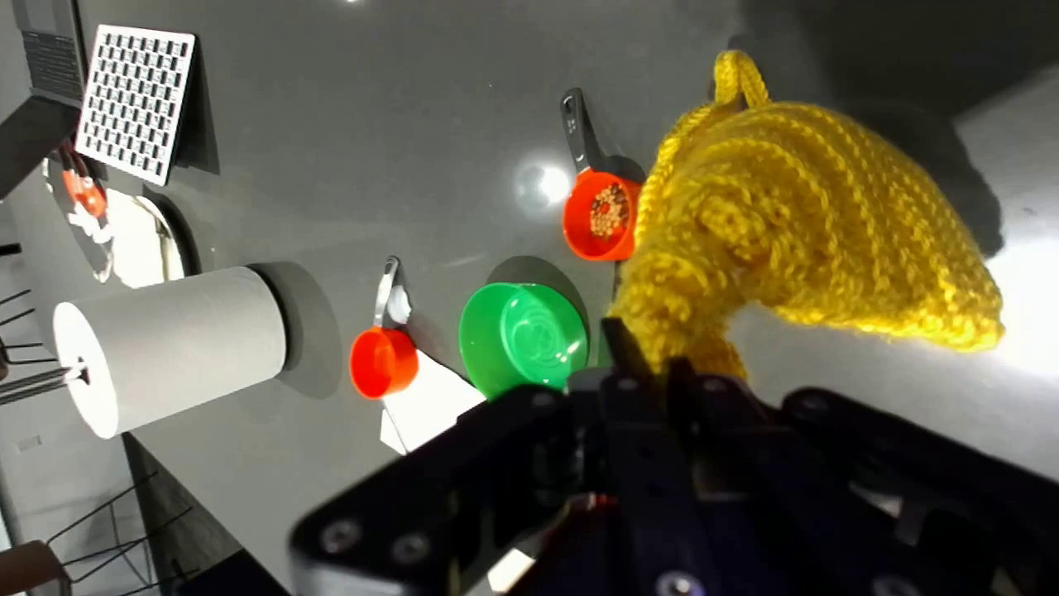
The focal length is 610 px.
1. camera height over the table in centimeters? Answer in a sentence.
The camera is at 41.2 centimeters.
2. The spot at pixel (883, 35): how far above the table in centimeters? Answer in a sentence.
It's 0.0 centimeters up.
